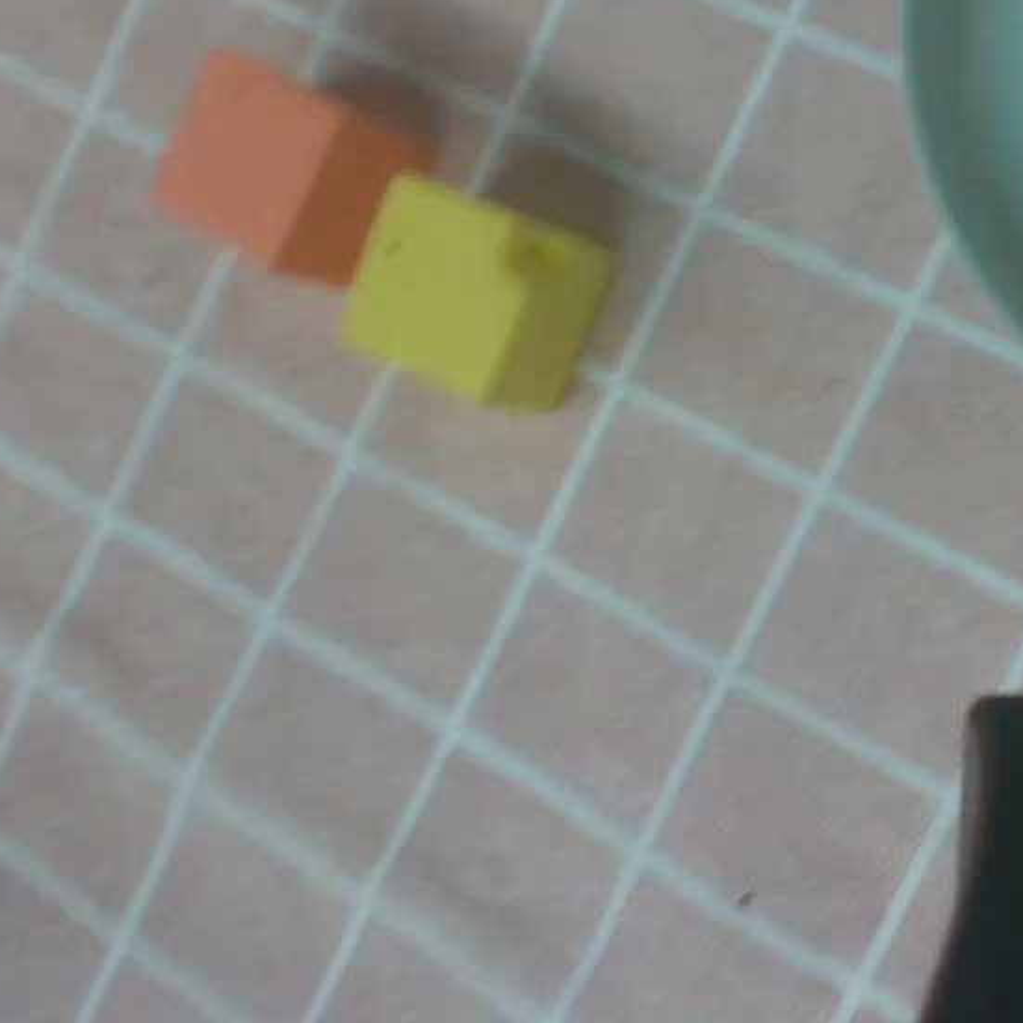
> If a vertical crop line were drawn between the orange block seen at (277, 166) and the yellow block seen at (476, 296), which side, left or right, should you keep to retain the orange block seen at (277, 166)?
left
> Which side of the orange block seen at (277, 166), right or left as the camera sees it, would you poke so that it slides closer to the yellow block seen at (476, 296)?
left
